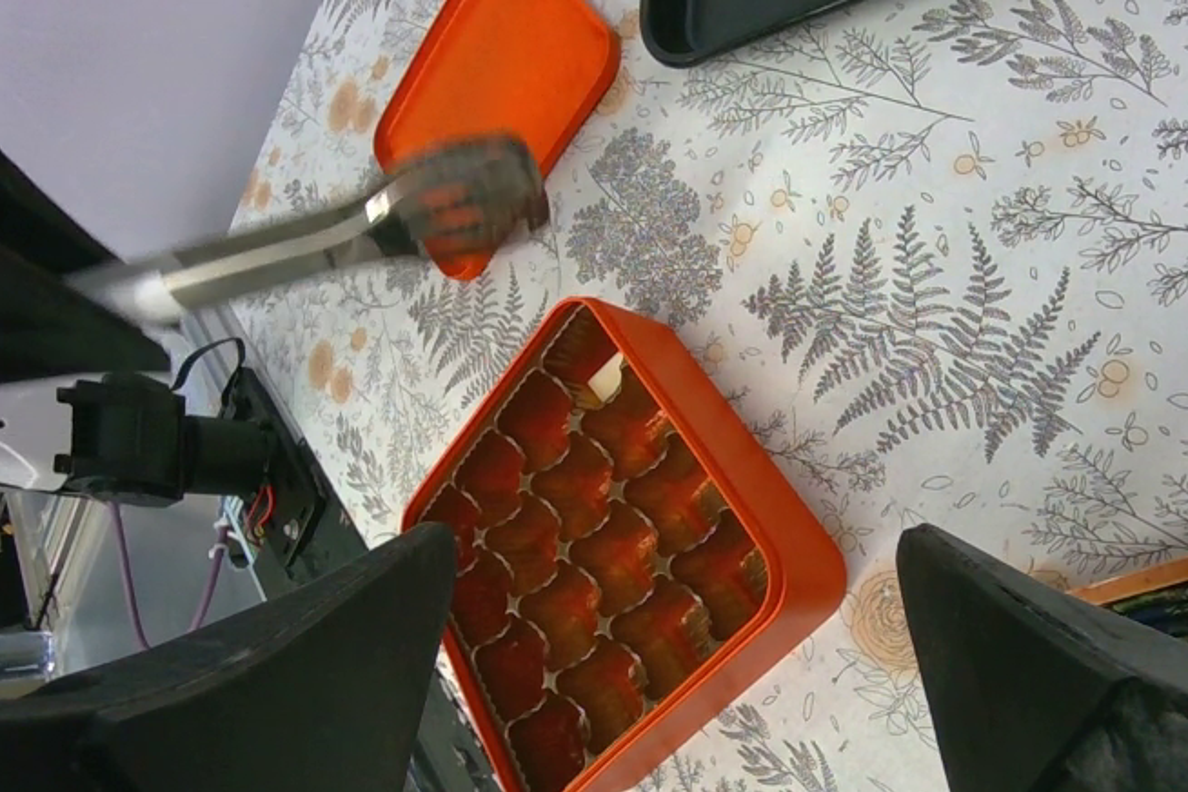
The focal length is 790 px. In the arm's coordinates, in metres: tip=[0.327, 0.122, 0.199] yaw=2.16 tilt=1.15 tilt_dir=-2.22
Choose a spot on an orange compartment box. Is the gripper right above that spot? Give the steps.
Orange compartment box: at (653, 562)
Going straight down, the gripper lands at: (985, 558)
Error right in the picture ~ -0.140 m
Error up in the picture ~ 0.000 m
Picture right, in the arm's axes = (cos(yaw), sin(yaw)) = (cos(2.16), sin(2.16)) = (-0.556, 0.831)
Picture up, in the arm's axes = (-sin(yaw), cos(yaw)) = (-0.831, -0.556)
Move = error right * picture right + error up * picture up = -0.140 * (-0.556, 0.831) + 0.000 * (-0.831, -0.556) = (0.078, -0.116) m
New position = tip + move = (0.327, 0.122) + (0.078, -0.116) = (0.405, 0.006) m
Distance to move = sqrt(0.078**2 + (-0.116)**2) = 0.140 m
Lined up (within 0.02 m)? 0.140 >= 0.02, so no
